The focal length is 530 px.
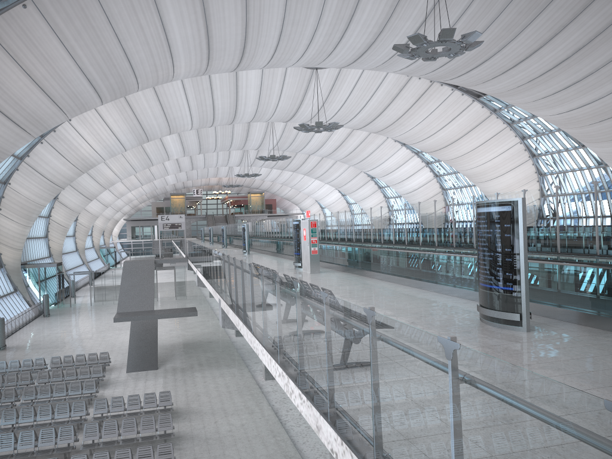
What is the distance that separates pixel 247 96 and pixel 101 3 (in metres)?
22.1

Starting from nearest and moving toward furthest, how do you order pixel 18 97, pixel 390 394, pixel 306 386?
pixel 390 394
pixel 306 386
pixel 18 97

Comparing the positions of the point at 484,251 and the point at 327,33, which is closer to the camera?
the point at 484,251

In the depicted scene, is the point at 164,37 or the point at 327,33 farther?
the point at 327,33

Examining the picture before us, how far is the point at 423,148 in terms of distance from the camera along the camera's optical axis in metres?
55.3

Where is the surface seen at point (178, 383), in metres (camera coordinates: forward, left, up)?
(22.91, 5.52, -6.65)

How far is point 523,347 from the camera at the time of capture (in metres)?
6.54

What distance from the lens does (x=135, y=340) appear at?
27592 millimetres

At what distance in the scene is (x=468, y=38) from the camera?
880 inches

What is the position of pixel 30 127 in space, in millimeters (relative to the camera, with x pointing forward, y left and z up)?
(27129, 14088, 5247)

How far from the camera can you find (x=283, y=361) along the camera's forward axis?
5893 millimetres

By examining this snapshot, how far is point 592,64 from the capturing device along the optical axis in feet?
105

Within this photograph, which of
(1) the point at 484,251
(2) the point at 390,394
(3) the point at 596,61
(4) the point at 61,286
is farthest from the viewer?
(4) the point at 61,286

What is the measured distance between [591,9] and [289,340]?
101ft

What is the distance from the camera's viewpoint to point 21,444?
15.4 meters

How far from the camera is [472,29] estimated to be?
29876 mm

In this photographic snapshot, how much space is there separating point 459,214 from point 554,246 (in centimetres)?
353

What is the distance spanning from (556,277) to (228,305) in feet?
20.4

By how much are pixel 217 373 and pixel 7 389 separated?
8.37 meters

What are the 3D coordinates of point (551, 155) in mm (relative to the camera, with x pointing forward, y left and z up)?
(49040, -22700, 6829)

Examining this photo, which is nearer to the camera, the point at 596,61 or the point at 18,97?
the point at 18,97

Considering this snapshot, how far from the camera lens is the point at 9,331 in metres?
36.1

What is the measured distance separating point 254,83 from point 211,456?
1315 inches
